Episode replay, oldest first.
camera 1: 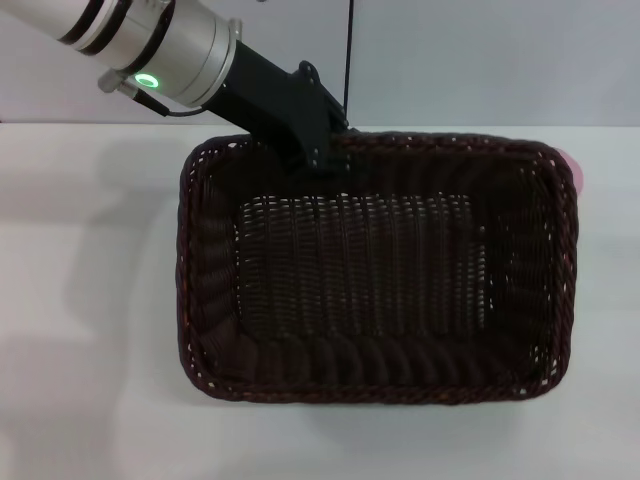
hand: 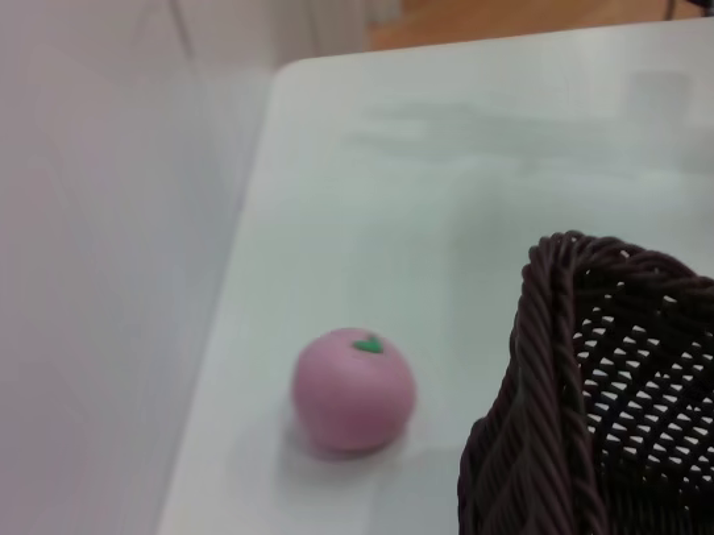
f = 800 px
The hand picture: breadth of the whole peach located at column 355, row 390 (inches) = 2.5
